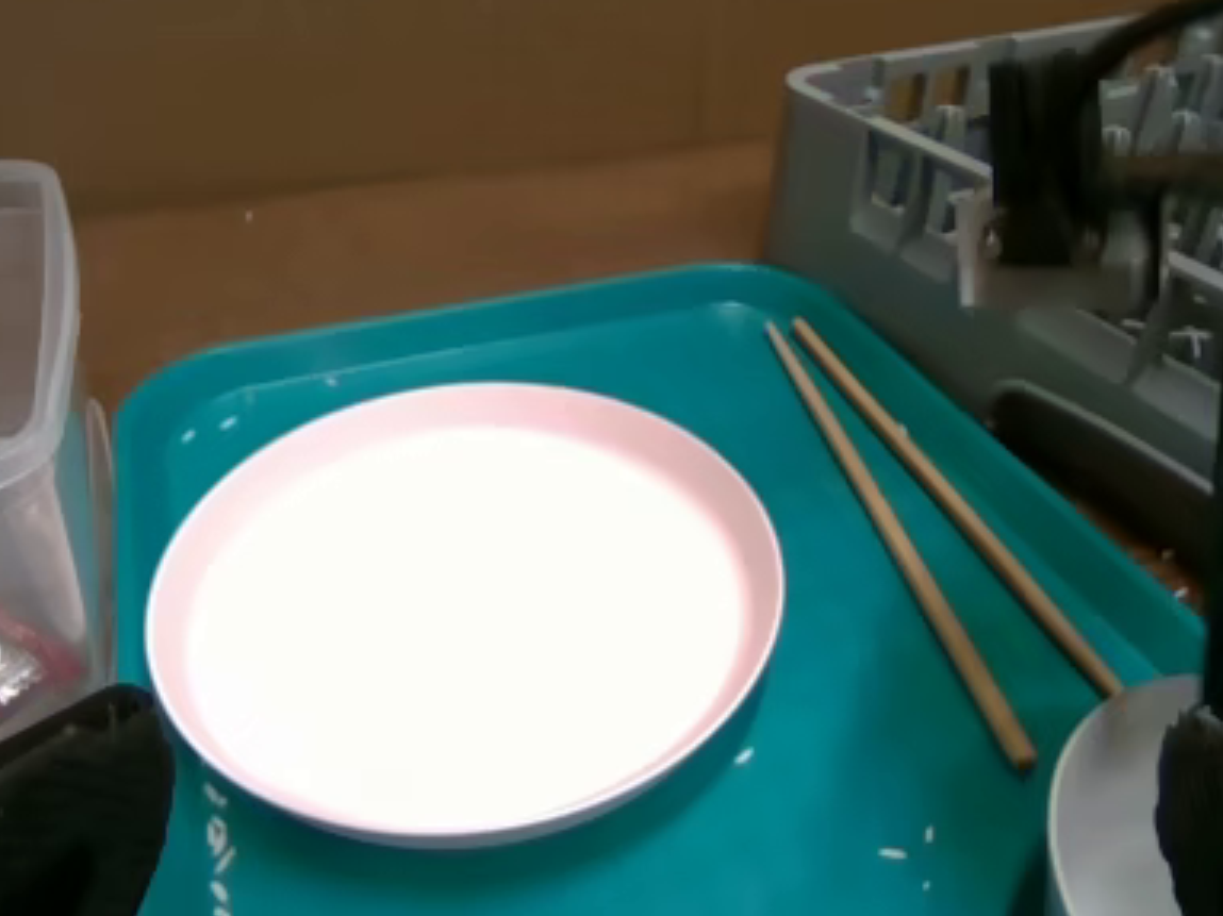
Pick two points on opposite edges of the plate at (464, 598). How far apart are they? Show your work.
Real span ~ 17.8 cm
Opposite edges: (148, 614), (780, 614)
Span in the image = 780 - 148 = 632 px
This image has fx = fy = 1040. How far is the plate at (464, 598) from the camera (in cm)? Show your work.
Distance from the camera = focal length * real span / span in the image = 1040 * 17.8 / 632 = 29.3 cm
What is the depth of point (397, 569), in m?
0.332
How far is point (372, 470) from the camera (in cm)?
36.2
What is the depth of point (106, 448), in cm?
36.5
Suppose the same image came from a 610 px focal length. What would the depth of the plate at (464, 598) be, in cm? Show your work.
Distance from the camera = focal length * real span / span in the image = 610 * 17.8 / 632 = 17.2 cm
